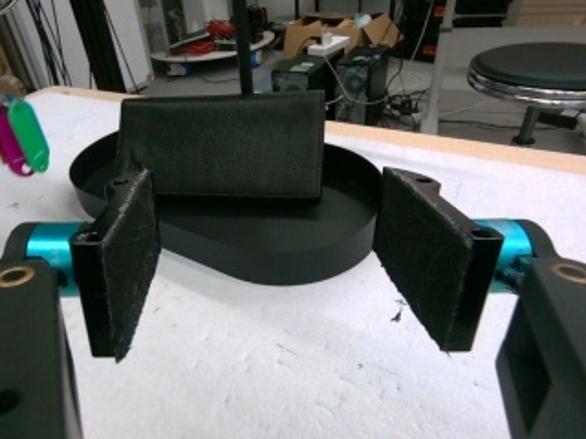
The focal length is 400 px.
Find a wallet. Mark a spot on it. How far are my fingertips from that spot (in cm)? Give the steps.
Where the fingertips would meet: pixel (267, 242), depth ≈ 11.2 cm
Wallet: pixel (226, 147), depth ≈ 33.8 cm
Forward = object depth − fingertip depth = 33.8 − 11.2 = 22.6 cm
Right of the fingertips ≈ -1.7 cm
Down from the fingertips ≈ -6.7 cm
Total distance = √(forward² + right² + down²) = √(22.6² + (-1.7)² + (-6.7)²) = 23.6 cm
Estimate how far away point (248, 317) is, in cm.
24.7
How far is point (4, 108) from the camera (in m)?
0.231
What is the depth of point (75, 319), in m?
0.261
